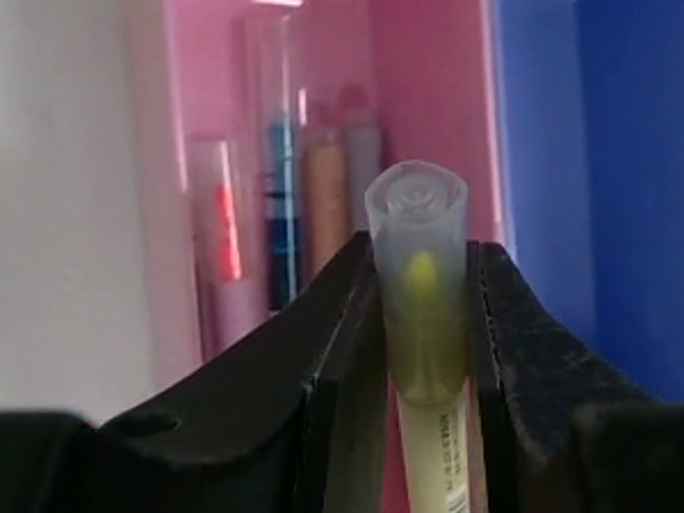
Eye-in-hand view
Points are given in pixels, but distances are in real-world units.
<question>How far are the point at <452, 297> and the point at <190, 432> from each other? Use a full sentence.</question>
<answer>A straight line from the point at <452, 297> to the point at <190, 432> would be 6.3 cm long.</answer>
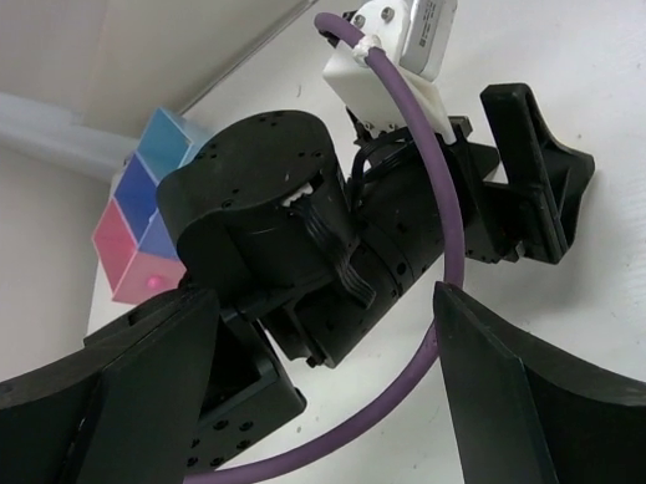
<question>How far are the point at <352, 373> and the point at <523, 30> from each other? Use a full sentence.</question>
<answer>A straight line from the point at <352, 373> to the point at <523, 30> would be 30.4 cm long.</answer>
